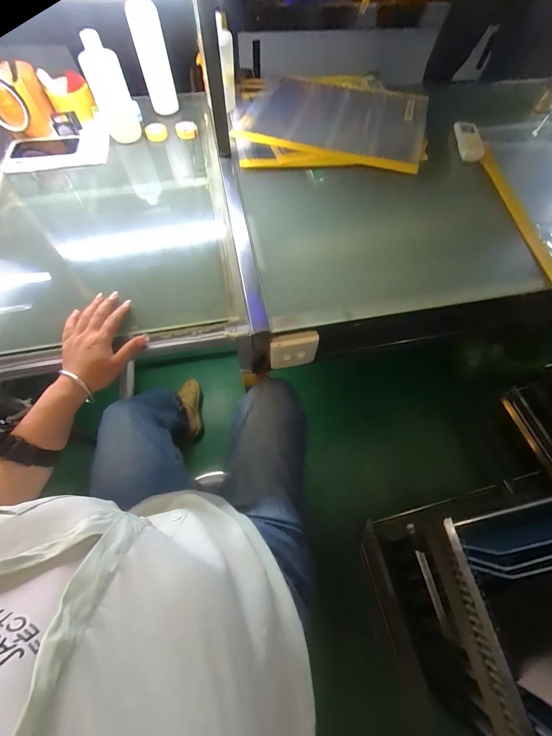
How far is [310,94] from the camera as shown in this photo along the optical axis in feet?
2.761

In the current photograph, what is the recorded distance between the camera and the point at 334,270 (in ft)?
2.114

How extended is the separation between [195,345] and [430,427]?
1.223m

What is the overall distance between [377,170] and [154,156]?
548 millimetres

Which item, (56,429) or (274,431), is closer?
(56,429)

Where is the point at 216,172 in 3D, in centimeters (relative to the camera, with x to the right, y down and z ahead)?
(-13.3, -43.8, 64.3)

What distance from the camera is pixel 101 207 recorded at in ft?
2.204

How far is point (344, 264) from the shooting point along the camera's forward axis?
0.664 m

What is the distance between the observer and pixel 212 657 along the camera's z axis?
183 millimetres

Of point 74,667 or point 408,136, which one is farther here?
point 408,136

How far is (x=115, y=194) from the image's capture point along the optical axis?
2.066ft

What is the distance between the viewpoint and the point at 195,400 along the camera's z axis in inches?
45.05

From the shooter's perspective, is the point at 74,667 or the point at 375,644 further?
the point at 375,644

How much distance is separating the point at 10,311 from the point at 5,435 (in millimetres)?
732

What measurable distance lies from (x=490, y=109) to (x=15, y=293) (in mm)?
1555

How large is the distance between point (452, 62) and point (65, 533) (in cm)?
185.0

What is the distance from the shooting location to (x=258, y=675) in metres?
0.212

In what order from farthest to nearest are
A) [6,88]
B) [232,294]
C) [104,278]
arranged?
1. [104,278]
2. [6,88]
3. [232,294]

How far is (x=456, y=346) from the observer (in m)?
1.301

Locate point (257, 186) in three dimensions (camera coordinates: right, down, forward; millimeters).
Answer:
(-45, -435, 690)

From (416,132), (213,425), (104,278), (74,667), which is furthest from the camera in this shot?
(213,425)

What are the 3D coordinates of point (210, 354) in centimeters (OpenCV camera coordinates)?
(-29.0, -6.5, 129.9)

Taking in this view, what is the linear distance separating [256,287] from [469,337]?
113.8cm
